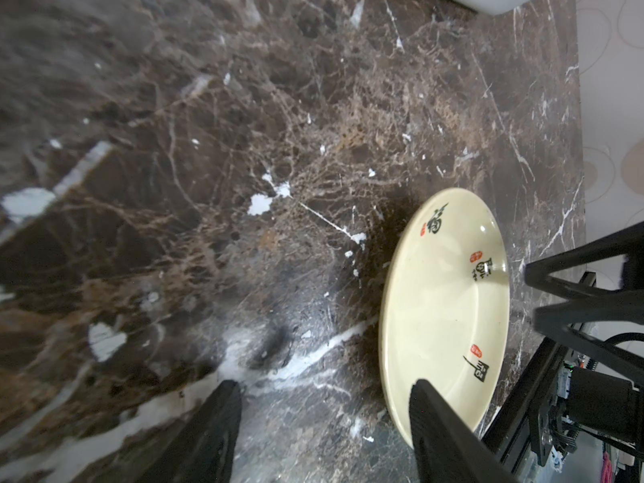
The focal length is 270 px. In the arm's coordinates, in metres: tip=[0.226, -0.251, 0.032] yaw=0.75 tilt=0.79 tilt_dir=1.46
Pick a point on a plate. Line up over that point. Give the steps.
Plate: pixel (447, 301)
Where the gripper would land: (284, 370)
Error right in the picture ≈ 0.125 m
Error up in the picture ≈ 0.014 m
Picture right, in the arm's axes = (cos(yaw), sin(yaw)) = (cos(0.75), sin(0.75)) = (0.732, 0.682)
Picture up, in the arm's axes = (-sin(yaw), cos(yaw)) = (-0.682, 0.732)
Move = error right × picture right + error up × picture up = 0.125 × (0.732, 0.682) + 0.014 × (-0.682, 0.732) = (0.082, 0.095) m
Target = tip + move = (0.226, -0.251) + (0.082, 0.095) = (0.308, -0.156) m
Distance to move = √(0.082² + 0.095²) = 0.125 m
Lined up before the move (within 0.02 m)? 0.125 ≥ 0.02, so no
